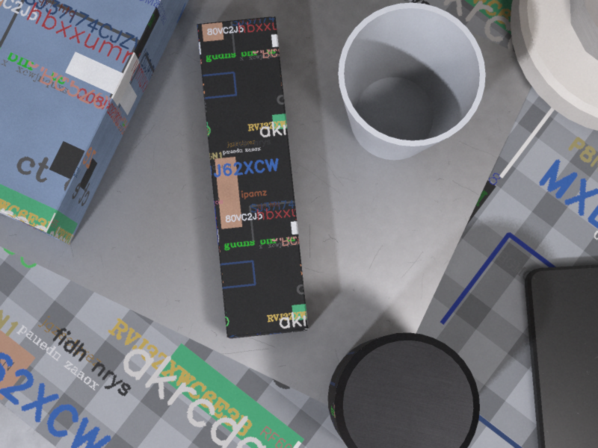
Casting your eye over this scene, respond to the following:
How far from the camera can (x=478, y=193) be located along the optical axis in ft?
2.282

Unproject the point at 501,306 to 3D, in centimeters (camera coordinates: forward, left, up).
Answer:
(68.9, -12.3, -5.0)

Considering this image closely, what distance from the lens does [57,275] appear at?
27.14 inches

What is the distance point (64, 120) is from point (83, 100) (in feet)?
0.050

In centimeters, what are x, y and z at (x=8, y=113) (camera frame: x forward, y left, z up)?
(63.2, 16.2, 6.2)

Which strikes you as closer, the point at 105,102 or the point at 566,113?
the point at 105,102

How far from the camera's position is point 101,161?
67.3 centimetres

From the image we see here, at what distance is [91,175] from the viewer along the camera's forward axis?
26.21 inches

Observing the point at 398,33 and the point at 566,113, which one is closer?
the point at 398,33

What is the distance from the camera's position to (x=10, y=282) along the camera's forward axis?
68.9 cm

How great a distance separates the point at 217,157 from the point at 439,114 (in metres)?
0.137

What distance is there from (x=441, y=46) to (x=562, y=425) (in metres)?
0.234

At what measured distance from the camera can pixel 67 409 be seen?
0.680 m

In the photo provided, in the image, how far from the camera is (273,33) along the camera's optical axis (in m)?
0.668

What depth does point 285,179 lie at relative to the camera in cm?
65.7

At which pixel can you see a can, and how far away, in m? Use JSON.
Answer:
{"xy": [404, 395], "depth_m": 0.571}

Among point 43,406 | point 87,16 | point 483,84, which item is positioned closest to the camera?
point 483,84

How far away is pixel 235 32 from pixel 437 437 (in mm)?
264
